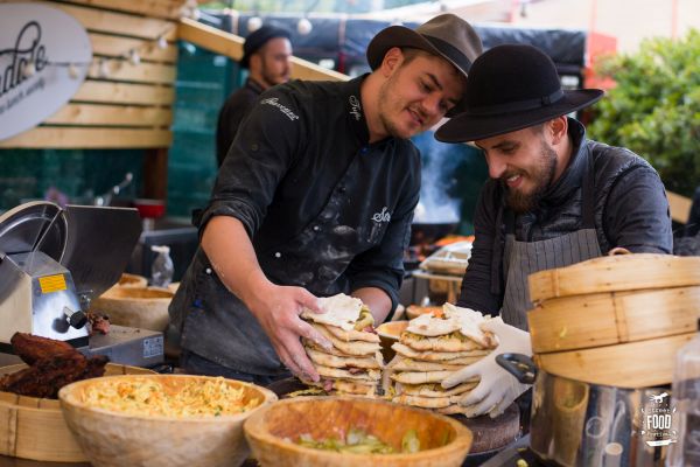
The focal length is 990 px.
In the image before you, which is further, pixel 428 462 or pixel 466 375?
pixel 466 375

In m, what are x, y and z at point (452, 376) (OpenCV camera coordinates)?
(0.25, 0.36, 2.47)

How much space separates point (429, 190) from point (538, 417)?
16.1 ft

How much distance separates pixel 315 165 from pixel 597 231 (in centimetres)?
96

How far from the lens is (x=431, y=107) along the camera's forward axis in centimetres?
318

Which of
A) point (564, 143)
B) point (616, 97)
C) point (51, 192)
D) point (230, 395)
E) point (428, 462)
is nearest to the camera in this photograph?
point (428, 462)

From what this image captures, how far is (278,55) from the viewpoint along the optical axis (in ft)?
20.8

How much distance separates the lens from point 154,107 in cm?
863

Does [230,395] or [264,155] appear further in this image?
[264,155]

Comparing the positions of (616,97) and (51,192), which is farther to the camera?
(616,97)

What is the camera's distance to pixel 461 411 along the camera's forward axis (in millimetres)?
2520

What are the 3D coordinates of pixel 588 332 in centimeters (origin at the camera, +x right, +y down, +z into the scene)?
(48, 20, 201)

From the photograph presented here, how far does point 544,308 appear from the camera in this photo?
2.10 m

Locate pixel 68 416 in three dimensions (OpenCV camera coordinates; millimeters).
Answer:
(-570, 369, 2008)

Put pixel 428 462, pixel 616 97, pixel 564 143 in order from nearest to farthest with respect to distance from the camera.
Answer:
pixel 428 462, pixel 564 143, pixel 616 97

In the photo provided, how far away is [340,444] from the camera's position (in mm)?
2068

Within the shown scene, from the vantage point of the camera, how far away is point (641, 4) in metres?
12.0

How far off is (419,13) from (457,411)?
747 centimetres

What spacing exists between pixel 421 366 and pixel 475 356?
142 mm

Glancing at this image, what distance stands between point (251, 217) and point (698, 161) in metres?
7.01

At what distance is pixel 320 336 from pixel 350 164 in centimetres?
101

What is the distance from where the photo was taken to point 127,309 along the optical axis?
14.4 ft

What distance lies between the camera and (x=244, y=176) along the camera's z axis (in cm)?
303
